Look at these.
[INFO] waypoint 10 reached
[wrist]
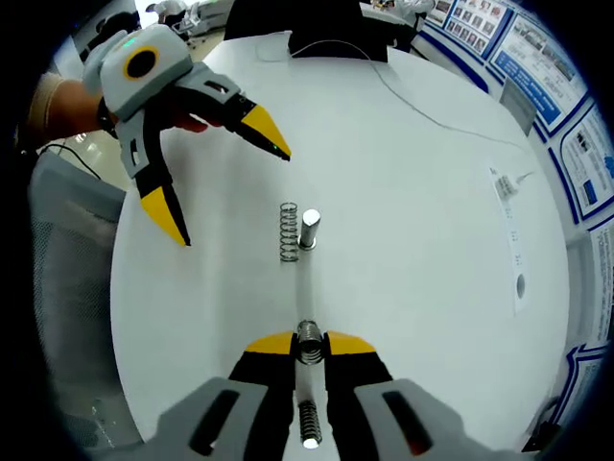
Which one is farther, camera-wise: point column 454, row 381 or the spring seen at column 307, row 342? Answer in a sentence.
Point column 454, row 381 is the farther one.
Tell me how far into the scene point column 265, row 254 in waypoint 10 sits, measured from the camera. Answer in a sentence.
I'd say 177 millimeters.
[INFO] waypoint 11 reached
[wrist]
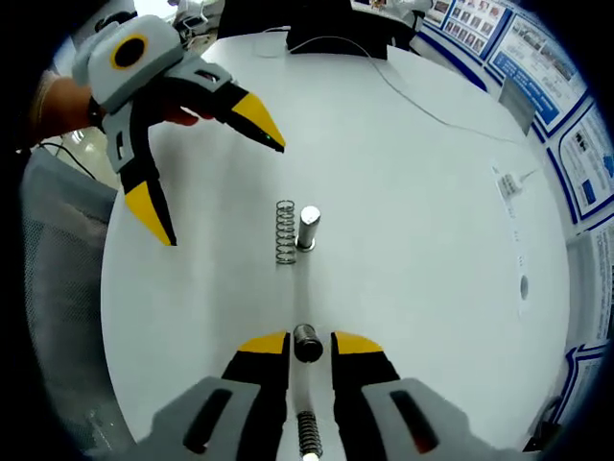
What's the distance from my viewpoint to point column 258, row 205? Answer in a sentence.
It's about 176 millimeters away.
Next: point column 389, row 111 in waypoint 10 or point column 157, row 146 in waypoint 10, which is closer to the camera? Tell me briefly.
Looks like point column 157, row 146 in waypoint 10.
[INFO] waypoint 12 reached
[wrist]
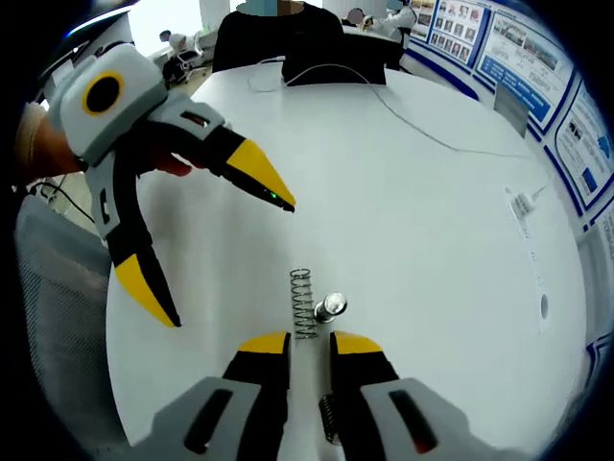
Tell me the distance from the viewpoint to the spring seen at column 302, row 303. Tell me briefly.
Looks like 144 millimeters.
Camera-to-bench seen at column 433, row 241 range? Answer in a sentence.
The bench seen at column 433, row 241 sits about 173 millimeters away.
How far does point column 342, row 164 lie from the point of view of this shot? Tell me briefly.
210 millimeters from the camera.
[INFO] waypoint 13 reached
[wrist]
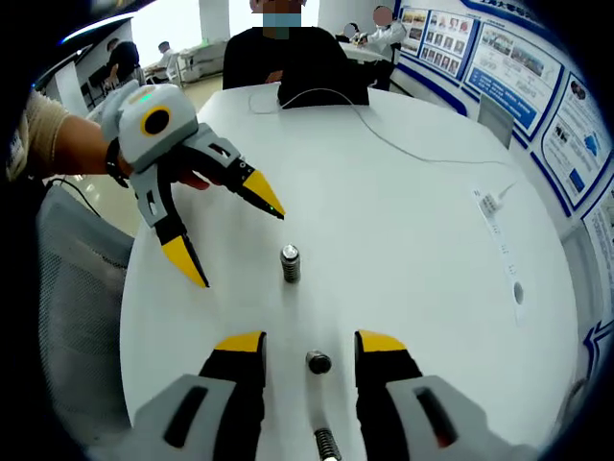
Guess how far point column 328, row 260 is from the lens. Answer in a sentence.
That's 212 millimeters.
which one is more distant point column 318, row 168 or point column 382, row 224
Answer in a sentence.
Point column 318, row 168 lies farther out.
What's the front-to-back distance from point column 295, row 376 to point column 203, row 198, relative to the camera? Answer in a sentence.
Point column 203, row 198 is 94 millimeters farther back.
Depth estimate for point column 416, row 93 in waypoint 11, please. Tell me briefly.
271 millimeters, roughly.
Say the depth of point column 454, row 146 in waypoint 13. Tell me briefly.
About 380 millimeters.
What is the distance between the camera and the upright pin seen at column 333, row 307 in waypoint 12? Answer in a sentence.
I'd estimate 91 millimeters.
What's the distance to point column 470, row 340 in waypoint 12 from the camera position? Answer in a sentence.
It's 129 millimeters away.
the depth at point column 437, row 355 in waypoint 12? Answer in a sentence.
That's 126 millimeters.
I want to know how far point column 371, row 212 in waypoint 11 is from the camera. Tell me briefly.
Approximately 184 millimeters.
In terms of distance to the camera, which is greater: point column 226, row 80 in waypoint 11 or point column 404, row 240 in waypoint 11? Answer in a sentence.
It's point column 404, row 240 in waypoint 11.
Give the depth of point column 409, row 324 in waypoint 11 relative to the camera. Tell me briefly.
157 millimeters.
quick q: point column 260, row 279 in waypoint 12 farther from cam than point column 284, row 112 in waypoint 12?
No.
